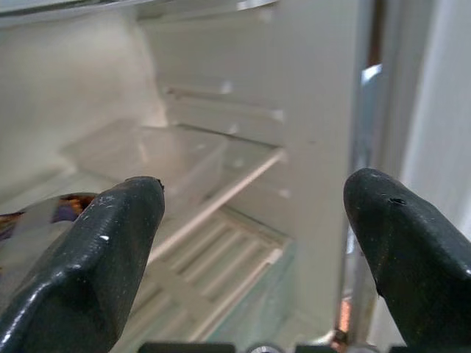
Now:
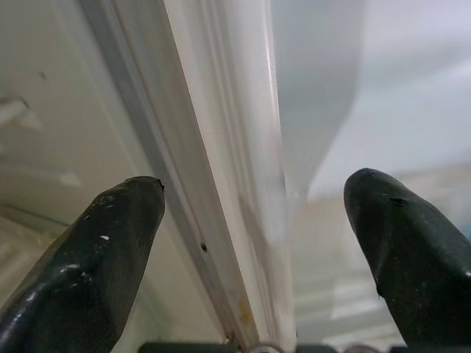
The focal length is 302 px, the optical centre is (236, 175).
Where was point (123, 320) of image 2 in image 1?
on the gripper
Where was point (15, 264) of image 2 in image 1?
[239, 237]
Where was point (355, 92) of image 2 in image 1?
out of view
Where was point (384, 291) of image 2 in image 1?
on the gripper
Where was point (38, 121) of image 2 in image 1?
[297, 164]
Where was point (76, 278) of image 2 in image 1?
on the gripper
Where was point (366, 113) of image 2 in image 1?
out of view
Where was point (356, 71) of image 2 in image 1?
out of view
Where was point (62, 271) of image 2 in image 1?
on the gripper
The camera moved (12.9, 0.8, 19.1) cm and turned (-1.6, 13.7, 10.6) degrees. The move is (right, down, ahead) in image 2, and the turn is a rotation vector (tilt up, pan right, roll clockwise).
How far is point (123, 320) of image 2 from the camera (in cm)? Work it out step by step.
Match in image 1: it moves with the camera, so can't triangulate
Depth: about 7.3 cm
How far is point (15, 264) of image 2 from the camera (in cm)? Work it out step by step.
Match in image 1: (239, 237)
Lens distortion: small
With the camera's turn undone = (239, 237) rotated by (1.6, -13.7, -10.6) degrees = (177, 235)
Parallax in x = 177 - 15 = 162 px
Pixels from centre = 177 - 236 = -59 px
Depth = (focal length * move right - pixels from centre * move ahead) / parallax = (302 * 12.9 - (-59) * 19.1) / 162 = (3895.8 - (-1126.9)) / 162 = 5022.7 / 162 = 31.0 cm
